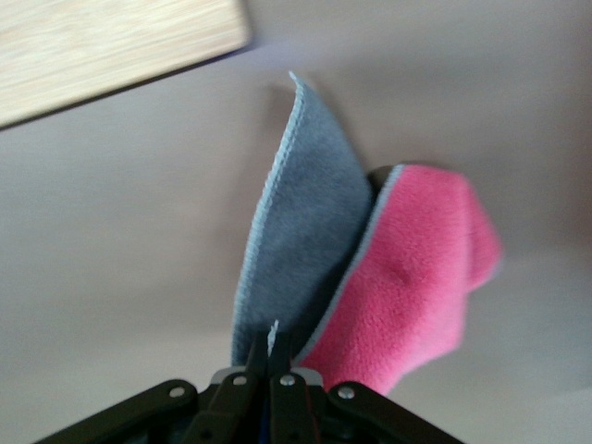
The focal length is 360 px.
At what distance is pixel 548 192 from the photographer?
0.719 feet

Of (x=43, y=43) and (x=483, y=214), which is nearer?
(x=43, y=43)

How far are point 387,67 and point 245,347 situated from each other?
0.155m

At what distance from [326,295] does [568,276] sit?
183 millimetres

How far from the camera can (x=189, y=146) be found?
199 mm

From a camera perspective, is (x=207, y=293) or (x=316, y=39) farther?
(x=207, y=293)

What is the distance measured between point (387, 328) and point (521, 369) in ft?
0.620

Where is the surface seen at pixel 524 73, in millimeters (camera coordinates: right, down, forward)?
(122, -80, 190)

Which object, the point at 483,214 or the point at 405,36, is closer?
the point at 405,36

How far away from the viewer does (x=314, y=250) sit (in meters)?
0.184

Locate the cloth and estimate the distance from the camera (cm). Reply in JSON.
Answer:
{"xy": [388, 278], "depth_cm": 17.7}

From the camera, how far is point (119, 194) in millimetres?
209

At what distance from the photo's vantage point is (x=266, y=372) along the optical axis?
12.8 centimetres

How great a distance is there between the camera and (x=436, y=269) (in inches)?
7.04

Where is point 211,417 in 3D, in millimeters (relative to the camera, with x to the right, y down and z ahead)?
(-23, 51, 92)

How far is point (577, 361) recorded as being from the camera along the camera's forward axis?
0.278 m

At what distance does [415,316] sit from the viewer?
0.556 feet

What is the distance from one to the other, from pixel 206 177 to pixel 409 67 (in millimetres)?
126
